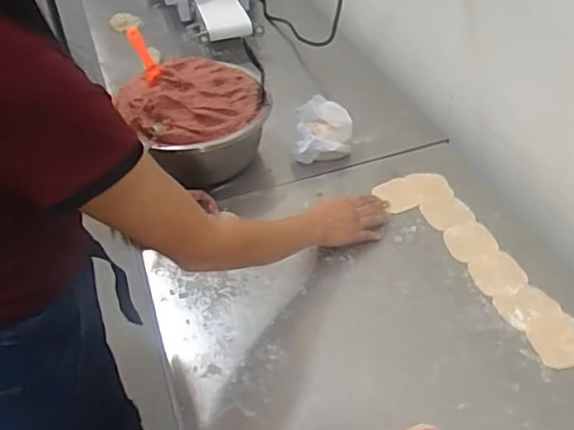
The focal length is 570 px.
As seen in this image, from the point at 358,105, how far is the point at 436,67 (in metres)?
0.202

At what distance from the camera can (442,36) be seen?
1.191m

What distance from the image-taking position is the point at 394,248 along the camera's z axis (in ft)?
3.073

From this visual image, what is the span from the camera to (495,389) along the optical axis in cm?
73.7

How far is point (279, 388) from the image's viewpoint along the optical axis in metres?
0.758

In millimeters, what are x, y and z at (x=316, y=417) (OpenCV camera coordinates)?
(37, 256, 729)

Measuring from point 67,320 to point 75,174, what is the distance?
0.246 m

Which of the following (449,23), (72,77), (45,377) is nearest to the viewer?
(72,77)

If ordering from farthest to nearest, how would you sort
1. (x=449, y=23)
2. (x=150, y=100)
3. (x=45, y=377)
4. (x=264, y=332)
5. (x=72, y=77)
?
(x=449, y=23), (x=150, y=100), (x=264, y=332), (x=45, y=377), (x=72, y=77)

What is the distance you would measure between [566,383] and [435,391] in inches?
6.84

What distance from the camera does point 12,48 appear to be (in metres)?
0.519

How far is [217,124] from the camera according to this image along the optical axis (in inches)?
40.41

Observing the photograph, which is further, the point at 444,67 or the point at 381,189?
the point at 444,67

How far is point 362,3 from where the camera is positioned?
1.353 m

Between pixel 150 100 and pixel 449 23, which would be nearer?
pixel 150 100

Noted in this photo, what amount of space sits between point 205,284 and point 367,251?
267mm

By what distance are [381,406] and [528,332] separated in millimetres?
243

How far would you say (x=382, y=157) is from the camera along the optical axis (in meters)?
1.135

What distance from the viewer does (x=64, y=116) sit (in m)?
0.554

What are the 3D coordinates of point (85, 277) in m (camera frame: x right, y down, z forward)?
(-0.269, 0.083, 0.777)

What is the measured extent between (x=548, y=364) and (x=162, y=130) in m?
0.706

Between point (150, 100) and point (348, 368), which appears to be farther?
point (150, 100)

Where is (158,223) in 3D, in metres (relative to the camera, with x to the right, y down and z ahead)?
(-0.141, 0.009, 0.635)
